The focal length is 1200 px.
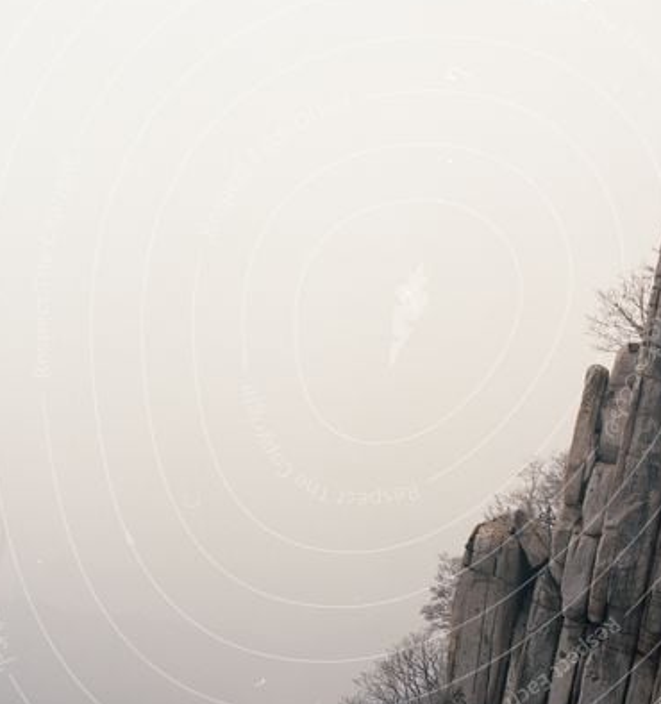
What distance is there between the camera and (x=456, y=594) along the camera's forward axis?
1347 inches

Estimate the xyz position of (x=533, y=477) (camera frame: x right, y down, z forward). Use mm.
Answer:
(8926, 5531, 51946)

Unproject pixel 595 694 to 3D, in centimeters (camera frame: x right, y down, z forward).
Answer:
(664, 854, 2941)

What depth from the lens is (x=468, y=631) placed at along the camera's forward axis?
1318 inches

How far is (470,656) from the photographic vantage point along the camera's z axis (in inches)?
1313

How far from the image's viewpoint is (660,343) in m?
29.7

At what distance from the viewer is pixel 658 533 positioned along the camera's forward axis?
95.7 ft

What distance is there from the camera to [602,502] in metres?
30.4

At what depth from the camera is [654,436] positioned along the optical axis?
29.5 metres

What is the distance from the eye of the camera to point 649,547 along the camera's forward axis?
29172mm

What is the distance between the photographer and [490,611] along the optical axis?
33238 millimetres

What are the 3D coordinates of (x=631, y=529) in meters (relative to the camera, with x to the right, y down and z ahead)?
(7.52, 4.44, 29.36)
